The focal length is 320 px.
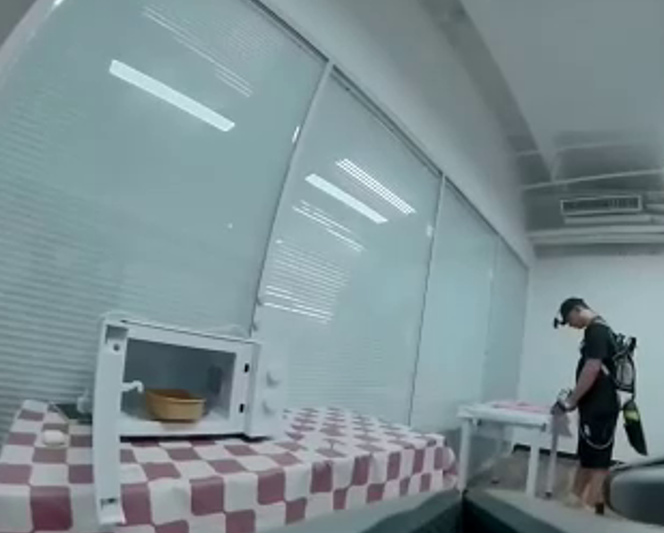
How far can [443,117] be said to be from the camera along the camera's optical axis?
7.522 feet

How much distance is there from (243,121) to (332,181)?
471 mm

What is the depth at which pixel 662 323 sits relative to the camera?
226.5 centimetres

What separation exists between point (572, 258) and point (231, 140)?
3887 millimetres

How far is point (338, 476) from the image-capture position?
0.694 m

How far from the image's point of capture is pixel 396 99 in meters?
1.941

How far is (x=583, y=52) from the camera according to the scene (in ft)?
5.907

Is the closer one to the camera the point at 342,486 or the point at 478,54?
the point at 342,486

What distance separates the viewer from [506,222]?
3.027 meters

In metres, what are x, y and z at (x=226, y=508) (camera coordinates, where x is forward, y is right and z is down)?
(0.522, -0.227, 0.421)

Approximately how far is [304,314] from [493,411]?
1.382 m

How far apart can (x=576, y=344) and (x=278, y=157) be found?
3.552 m

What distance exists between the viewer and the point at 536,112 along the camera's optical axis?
254.8 centimetres

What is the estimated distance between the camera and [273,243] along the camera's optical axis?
1360mm

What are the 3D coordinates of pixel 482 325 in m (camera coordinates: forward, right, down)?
(2.541, 1.267, 0.488)

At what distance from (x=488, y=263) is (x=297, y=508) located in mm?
2626

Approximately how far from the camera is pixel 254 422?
31.33 inches

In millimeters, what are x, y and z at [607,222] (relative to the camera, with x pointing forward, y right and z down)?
(2732, 2903, -648)

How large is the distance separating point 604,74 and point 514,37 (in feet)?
2.560

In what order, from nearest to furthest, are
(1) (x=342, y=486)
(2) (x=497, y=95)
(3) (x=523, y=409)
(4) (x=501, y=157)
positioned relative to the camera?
(1) (x=342, y=486) → (3) (x=523, y=409) → (2) (x=497, y=95) → (4) (x=501, y=157)

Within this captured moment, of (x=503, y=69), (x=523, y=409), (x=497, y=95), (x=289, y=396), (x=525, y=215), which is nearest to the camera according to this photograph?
(x=289, y=396)

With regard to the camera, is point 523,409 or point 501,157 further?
point 501,157

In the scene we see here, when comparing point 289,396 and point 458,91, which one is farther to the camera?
point 458,91
